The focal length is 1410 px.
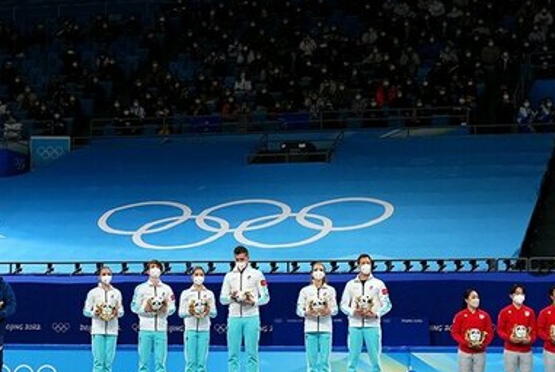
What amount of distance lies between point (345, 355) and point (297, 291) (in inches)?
191

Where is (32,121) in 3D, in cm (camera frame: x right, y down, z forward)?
(-646, -170, 3687)

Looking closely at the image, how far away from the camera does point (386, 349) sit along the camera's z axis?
19.8 metres

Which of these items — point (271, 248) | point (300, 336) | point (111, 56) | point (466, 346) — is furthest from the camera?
point (111, 56)

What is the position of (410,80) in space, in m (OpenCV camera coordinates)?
(3.32, -2.63, 35.64)

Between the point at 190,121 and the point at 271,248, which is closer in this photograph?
the point at 271,248

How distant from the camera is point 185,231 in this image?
29158 mm

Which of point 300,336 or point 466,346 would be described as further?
point 300,336

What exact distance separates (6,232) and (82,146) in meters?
6.92

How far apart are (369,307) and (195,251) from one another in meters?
9.30

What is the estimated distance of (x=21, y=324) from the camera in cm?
2576

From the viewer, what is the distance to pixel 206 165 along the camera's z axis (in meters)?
33.0

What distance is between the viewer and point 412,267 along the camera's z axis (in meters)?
26.0

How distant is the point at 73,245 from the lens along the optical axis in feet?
94.1

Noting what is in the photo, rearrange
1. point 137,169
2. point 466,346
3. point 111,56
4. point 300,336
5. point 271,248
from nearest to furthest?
point 466,346 → point 300,336 → point 271,248 → point 137,169 → point 111,56

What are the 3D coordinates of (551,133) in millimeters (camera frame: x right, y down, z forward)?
(6291, -1201, 32803)

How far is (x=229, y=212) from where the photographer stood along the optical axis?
30.0 metres

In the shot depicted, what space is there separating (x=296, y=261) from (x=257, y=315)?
6.23 metres

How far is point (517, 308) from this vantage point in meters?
19.2

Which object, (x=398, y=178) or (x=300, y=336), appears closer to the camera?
(x=300, y=336)

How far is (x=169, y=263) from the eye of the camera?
2584 centimetres

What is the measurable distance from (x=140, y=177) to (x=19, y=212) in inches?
122

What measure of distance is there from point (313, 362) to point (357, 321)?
818 mm
